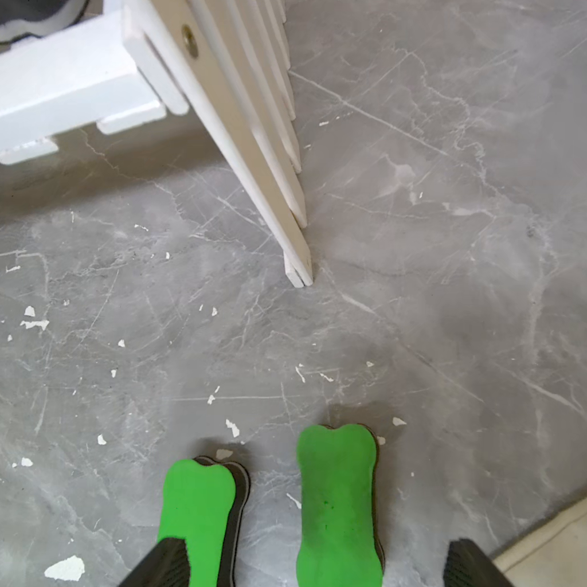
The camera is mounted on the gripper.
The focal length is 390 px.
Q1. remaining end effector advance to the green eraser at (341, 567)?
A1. Approx. 1.9 inches

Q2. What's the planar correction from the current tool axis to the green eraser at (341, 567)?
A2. Right by 0.5 inches, down by 2.9 inches

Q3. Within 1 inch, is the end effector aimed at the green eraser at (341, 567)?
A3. No

